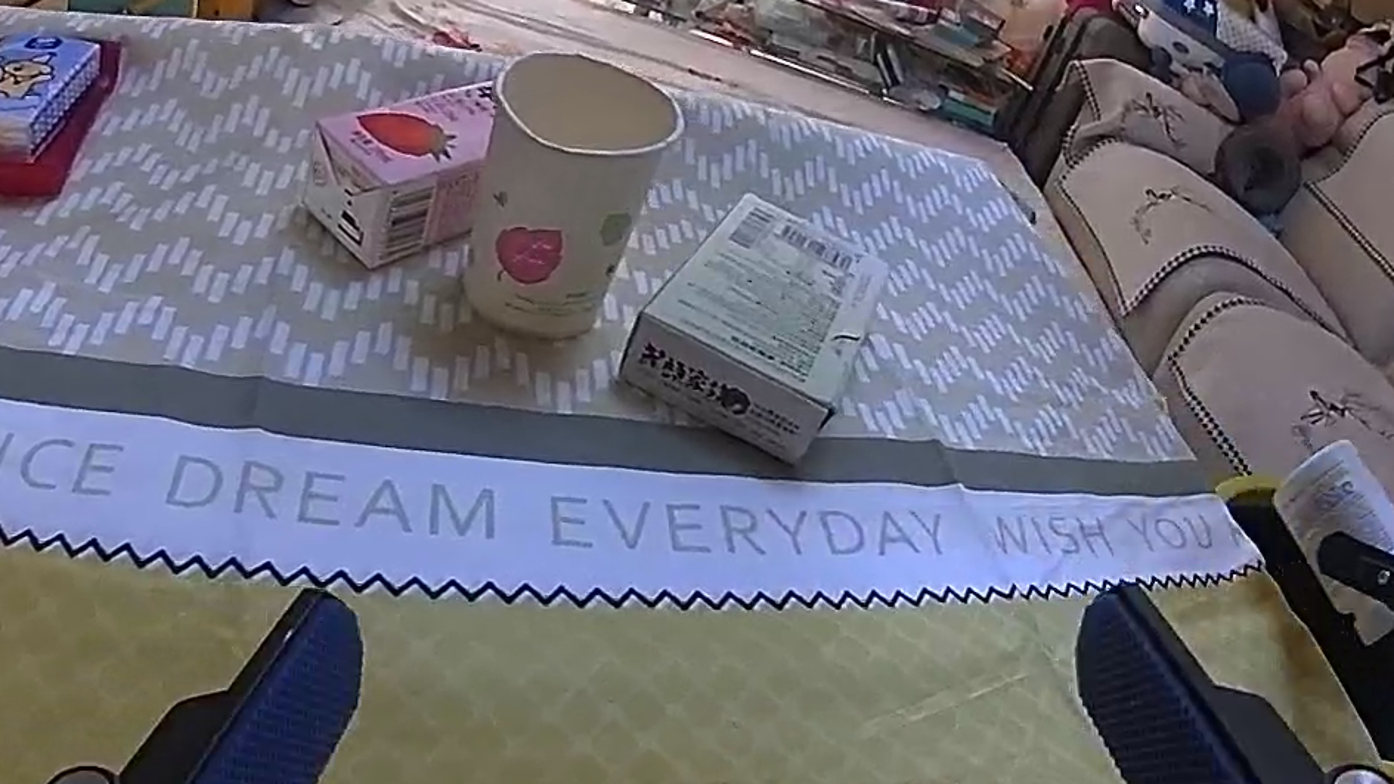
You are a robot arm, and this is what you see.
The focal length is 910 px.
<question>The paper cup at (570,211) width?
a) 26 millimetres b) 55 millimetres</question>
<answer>b</answer>
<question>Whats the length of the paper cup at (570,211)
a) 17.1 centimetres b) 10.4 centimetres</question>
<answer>b</answer>
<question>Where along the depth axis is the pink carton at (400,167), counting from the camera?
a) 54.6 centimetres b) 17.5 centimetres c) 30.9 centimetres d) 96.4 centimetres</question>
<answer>c</answer>
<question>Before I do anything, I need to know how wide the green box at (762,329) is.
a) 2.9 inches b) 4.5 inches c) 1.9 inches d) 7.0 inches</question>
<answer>a</answer>
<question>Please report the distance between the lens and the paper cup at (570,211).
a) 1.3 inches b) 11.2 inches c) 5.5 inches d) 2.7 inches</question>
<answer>b</answer>
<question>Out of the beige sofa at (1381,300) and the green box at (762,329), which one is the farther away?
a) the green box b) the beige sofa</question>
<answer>b</answer>
